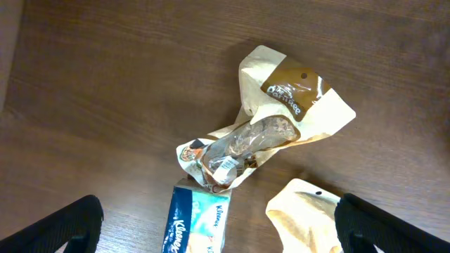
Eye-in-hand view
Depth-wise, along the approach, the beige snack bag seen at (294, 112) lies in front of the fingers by 19.8 centimetres.
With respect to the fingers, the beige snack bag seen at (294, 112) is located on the right.
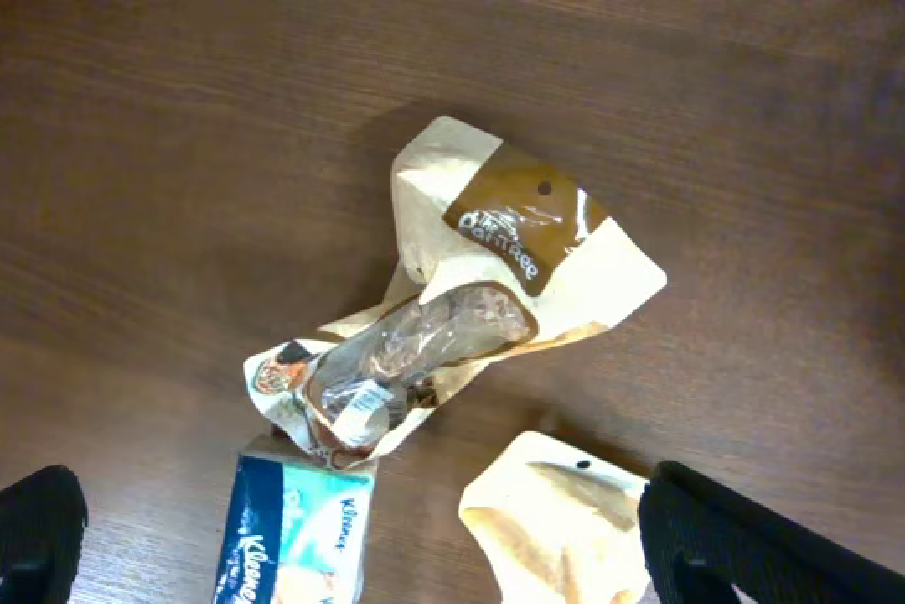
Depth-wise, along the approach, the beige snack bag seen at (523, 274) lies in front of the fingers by 20.1 centimetres.
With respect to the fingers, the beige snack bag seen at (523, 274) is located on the right.
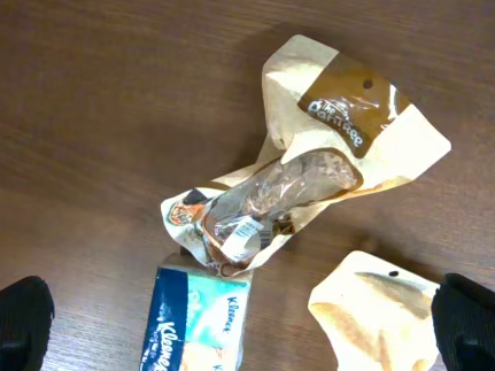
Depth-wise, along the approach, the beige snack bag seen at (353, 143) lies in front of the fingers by 20.1 centimetres.
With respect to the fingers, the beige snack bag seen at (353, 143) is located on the right.
